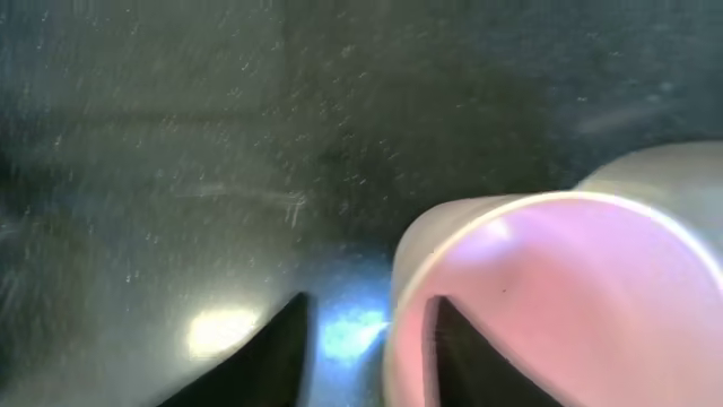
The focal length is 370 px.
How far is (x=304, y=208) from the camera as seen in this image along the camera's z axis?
0.155 metres

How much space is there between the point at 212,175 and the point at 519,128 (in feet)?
0.436

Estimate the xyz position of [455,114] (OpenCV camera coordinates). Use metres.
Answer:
(0.044, -0.039, 0.158)

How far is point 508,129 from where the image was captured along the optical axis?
160 millimetres

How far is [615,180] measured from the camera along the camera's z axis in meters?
0.168

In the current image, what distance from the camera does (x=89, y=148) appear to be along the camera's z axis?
5.70 inches

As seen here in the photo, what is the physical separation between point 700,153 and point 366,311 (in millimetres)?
175

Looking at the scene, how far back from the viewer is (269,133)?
0.151 metres

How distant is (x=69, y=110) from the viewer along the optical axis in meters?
0.143

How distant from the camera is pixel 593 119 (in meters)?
0.164

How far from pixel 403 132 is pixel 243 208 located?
0.075m

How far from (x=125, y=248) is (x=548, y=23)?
0.668 ft

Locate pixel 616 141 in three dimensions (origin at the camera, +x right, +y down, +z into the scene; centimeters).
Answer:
(12.0, -2.9, 16.6)

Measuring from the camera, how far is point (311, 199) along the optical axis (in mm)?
155

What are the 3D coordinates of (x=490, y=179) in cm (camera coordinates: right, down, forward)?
(6.1, -1.1, 16.1)

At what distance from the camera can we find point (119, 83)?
144mm

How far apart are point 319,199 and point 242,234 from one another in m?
0.035
